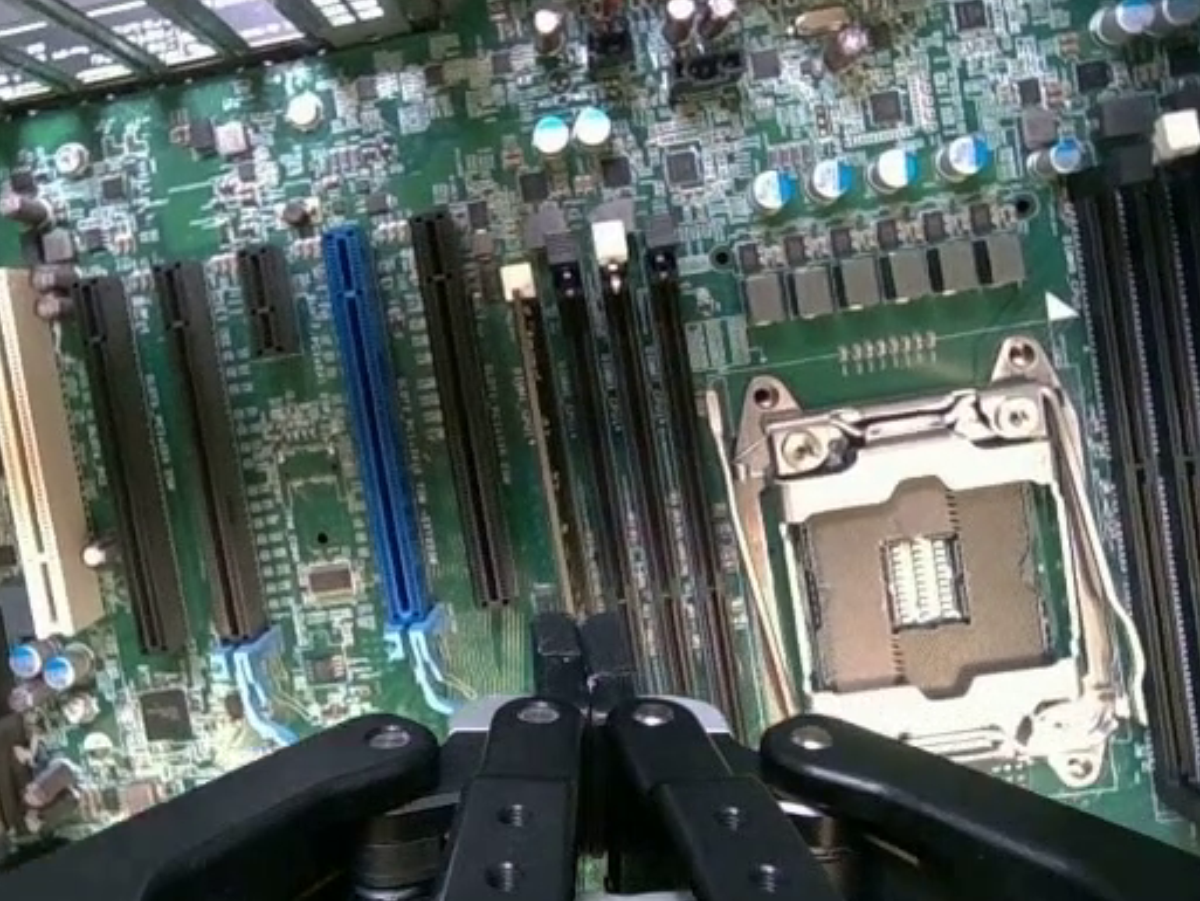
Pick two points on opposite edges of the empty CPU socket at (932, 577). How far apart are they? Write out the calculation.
Actual size ≈ 7.0 cm
Opposite edges: (786, 613), (1093, 538)
Size in the image = √((1093 - 786)² + (613 - 538)²) = 316 px
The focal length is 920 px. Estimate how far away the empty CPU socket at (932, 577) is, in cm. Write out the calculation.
Distance from the camera = focal length × actual size / size in the image = 920 × 7.0 / 316 = 20.4 cm
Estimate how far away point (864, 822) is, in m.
0.096
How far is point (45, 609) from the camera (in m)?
0.211
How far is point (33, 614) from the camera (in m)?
0.211
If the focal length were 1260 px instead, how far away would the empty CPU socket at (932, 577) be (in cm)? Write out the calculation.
Distance from the camera = focal length × actual size / size in the image = 1260 × 7.0 / 316 = 27.9 cm
